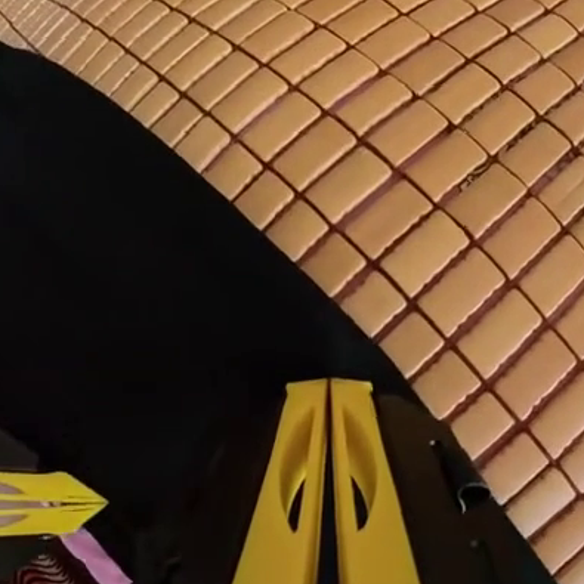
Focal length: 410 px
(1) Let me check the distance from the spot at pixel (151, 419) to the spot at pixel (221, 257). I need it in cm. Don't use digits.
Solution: Six centimetres
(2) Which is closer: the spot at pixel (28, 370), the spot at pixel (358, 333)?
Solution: The spot at pixel (358, 333)
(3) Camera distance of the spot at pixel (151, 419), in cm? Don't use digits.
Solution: Thirteen centimetres
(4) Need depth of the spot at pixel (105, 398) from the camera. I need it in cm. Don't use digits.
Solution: Thirteen centimetres
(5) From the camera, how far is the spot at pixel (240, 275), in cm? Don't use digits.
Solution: Twelve centimetres
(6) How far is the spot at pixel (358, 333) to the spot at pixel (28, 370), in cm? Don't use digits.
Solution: Twelve centimetres
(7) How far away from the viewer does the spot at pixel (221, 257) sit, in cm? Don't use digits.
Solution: Thirteen centimetres
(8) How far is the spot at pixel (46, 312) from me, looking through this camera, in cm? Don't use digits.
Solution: Fourteen centimetres
